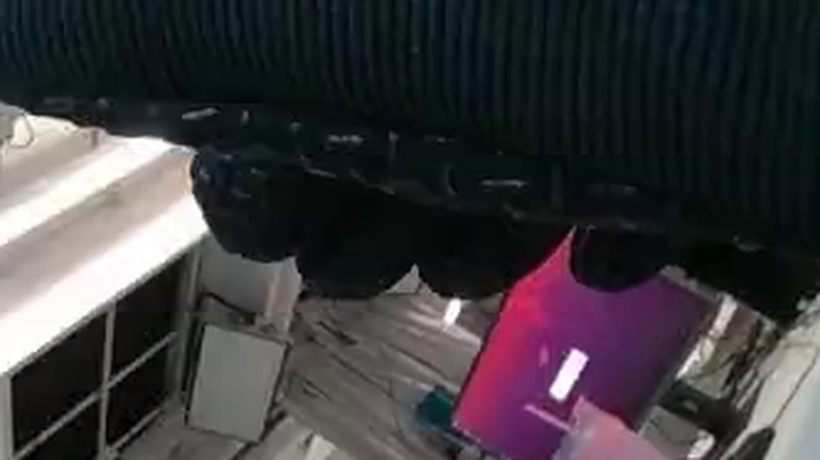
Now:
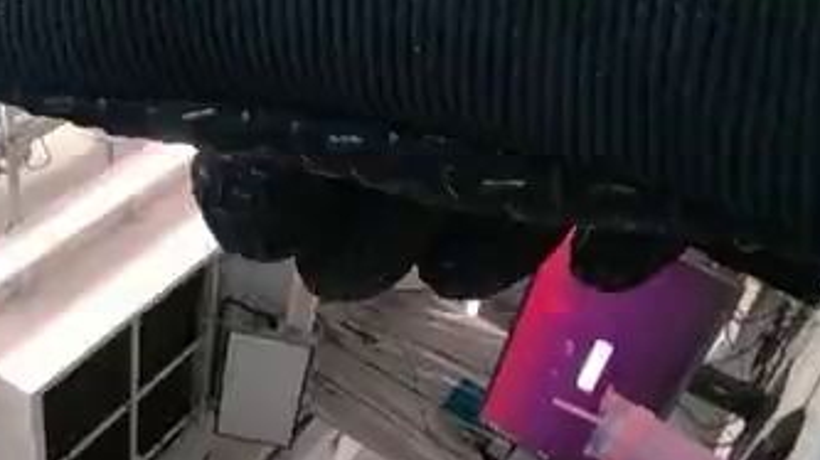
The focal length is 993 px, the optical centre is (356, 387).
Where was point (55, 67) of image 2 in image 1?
on the gripper
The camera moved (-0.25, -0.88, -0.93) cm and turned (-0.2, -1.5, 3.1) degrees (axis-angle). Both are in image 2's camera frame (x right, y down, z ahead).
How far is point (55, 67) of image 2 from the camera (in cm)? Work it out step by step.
Same point in image 1: it moves with the camera, so can't triangulate
Estimated depth ≈ 8.2 cm
